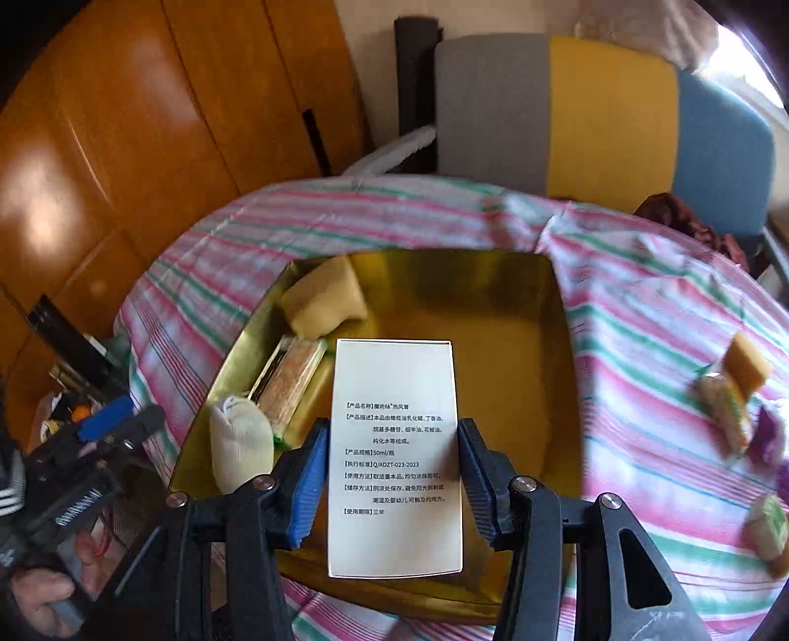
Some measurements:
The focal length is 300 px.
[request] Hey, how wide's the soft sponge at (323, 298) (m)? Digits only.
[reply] 0.079
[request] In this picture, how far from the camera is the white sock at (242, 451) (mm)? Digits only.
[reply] 175
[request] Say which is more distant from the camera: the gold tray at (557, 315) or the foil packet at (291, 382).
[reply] foil packet
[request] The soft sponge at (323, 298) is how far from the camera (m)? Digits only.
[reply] 0.278
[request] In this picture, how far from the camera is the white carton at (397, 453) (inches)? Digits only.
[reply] 4.2
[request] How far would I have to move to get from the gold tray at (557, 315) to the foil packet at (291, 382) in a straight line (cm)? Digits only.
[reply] 22.7
